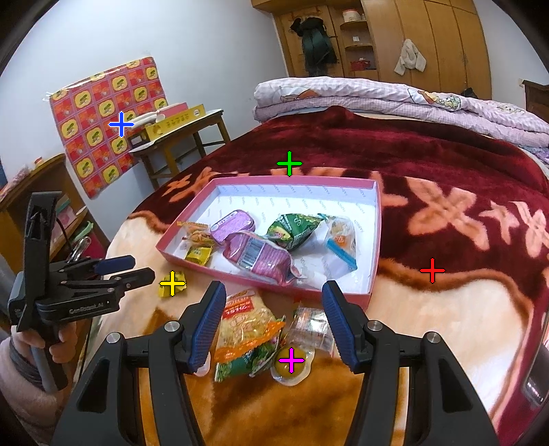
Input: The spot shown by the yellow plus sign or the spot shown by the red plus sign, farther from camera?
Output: the spot shown by the yellow plus sign
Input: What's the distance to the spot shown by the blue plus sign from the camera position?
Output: about 102.6cm
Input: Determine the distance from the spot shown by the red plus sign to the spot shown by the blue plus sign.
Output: about 167.9cm
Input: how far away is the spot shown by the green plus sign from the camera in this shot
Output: about 42.4cm
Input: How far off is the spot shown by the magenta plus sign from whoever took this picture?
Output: about 15.0cm
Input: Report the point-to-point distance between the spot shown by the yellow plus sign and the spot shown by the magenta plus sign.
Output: about 17.1cm
